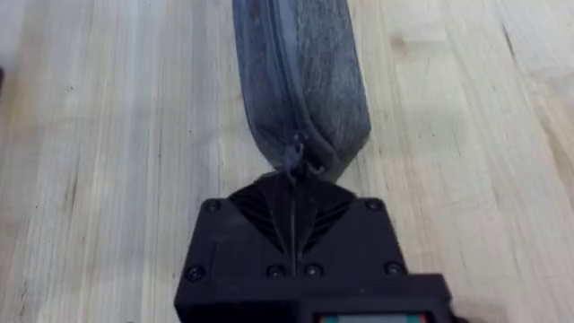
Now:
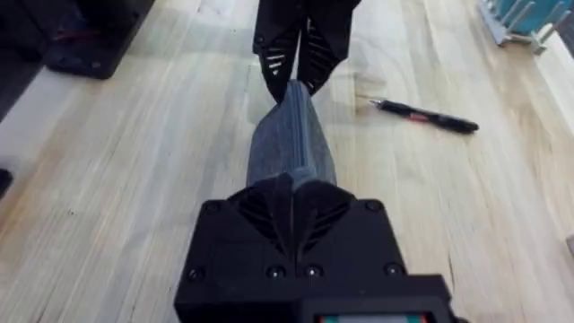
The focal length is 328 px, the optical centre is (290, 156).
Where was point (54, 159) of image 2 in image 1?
[35, 42]
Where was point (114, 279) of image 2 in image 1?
[132, 136]
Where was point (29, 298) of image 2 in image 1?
[59, 169]
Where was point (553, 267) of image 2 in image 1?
out of view
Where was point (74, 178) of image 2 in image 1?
[62, 55]
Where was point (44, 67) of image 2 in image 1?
out of view
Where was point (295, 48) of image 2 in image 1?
out of view
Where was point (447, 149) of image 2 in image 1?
out of view
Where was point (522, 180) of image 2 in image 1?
out of view
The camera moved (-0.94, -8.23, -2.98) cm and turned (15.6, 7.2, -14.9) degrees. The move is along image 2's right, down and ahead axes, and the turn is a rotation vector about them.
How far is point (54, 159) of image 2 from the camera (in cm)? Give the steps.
In image 1: (35, 42)
Lens distortion: small
Corrected for the turn = (35, 42) rotated by (-15.6, -7.2, 14.9) degrees = (17, 61)
Parallax in y = 61 − 159 = -98 px
Pixels from centre = 61 − 156 = -95 px
Depth = (focal length × move down − pixels from centre × move ahead) ÷ parallax = (328 × (-8.23) − (-95) × (-2.98)) ÷ (-98) = (-2699.44 − 283.1) ÷ (-98) = -2982.54 ÷ (-98) = 30.4 cm
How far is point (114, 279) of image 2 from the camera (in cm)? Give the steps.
In image 1: (132, 136)
Lens distortion: small
Corrected for the turn = (132, 136) rotated by (-15.6, -7.2, 14.9) degrees = (77, 178)
Parallax in y = 178 − 279 = -101 px
Pixels from centre = 178 − 156 = 22 px
Depth = (focal length × move down − pixels from centre × move ahead) ÷ parallax = (328 × (-8.23) − 22 × (-2.98)) ÷ (-101) = (-2699.44 − (-65.56)) ÷ (-101) = -2633.88 ÷ (-101) = 26.1 cm
